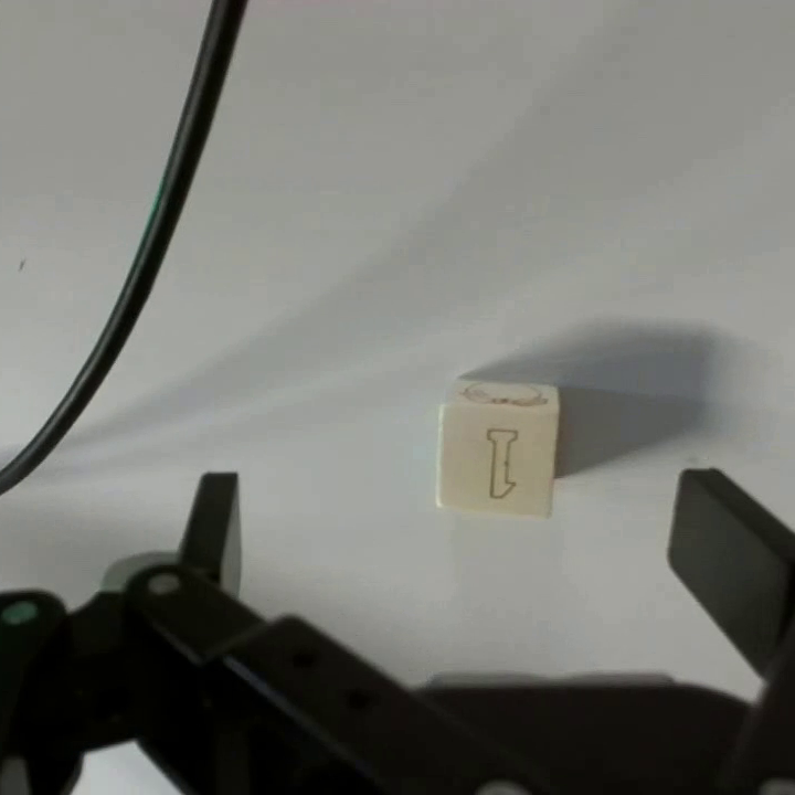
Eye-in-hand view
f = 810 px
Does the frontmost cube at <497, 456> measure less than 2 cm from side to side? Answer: no
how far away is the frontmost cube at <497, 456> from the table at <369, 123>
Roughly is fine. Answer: 10 cm
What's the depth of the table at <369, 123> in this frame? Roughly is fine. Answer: 23 cm
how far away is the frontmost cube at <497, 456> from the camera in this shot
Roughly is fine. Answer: 21 cm
